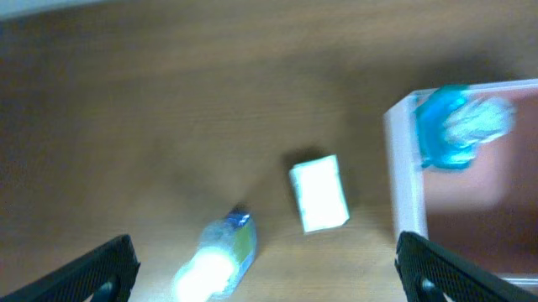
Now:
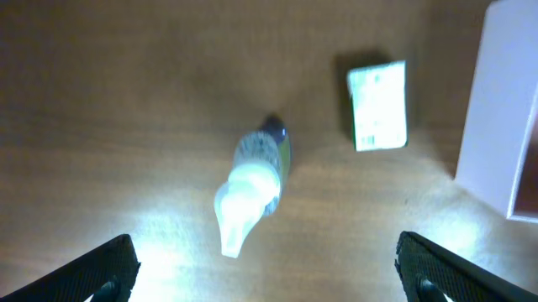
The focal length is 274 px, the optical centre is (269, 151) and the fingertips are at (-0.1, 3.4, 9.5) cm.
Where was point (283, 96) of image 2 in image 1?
[245, 187]
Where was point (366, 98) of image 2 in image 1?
[306, 188]
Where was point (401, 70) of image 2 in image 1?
[332, 163]
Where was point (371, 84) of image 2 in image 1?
[308, 176]
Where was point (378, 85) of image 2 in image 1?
[314, 177]
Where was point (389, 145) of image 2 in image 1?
[331, 225]
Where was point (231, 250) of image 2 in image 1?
out of view
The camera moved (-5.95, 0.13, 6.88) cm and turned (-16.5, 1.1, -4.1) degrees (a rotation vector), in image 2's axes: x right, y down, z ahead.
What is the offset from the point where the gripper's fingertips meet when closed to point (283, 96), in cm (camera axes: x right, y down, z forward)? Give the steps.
Match in image 1: (245, 187)
Lens distortion: small
With the camera's turn undone = (245, 187) rotated by (16.5, -1.1, 4.1) degrees = (240, 106)
Disparity in x = 240 - 283 = -43 px
Pixels from centre = 240 - 269 = -29 px
Depth = (focal length * move right - pixels from centre * move ahead) / disparity = (274 * (-5.95) - (-29) * 6.88) / (-43) = (-1630.3 - (-199.52)) / (-43) = -1430.78 / (-43) = 33.3 cm
Right of the camera = (x - centre x) * depth / focal length = (283 - 269) * 33.3 / 274 = 1.7 cm
Down from the camera = (y - centre y) * depth / focal length = (96 - 151) * 33.3 / 274 = -6.7 cm
From the fingertips = (right, down, depth) - fingertips = (1.7, -6.7, 33.3) - (-0.1, 3.4, 9.5) = (1.8, -10.1, 23.8) cm
Between the fingers? no
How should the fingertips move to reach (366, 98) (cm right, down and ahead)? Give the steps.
Match in image 1: (306, 188)
Lens distortion: small
With the camera's turn undone = (306, 188) rotated by (16.5, -1.1, 4.1) degrees = (301, 111)
Disparity in x = 301 - 366 = -65 px
Pixels from centre = 301 - 269 = 32 px
Depth = (focal length * move right - pixels from centre * move ahead) / disparity = (274 * (-5.95) - 32 * 6.88) / (-65) = (-1630.3 - 220.16) / (-65) = -1850.46 / (-65) = 28.5 cm
Right of the camera = (x - centre x) * depth / focal length = (366 - 269) * 28.5 / 274 = 10.1 cm
Down from the camera = (y - centre y) * depth / focal length = (98 - 151) * 28.5 / 274 = -5.5 cm
From the fingertips = (right, down, depth) - fingertips = (10.1, -5.5, 28.5) - (-0.1, 3.4, 9.5) = (10.2, -8.9, 19.0) cm
Between the fingers? no
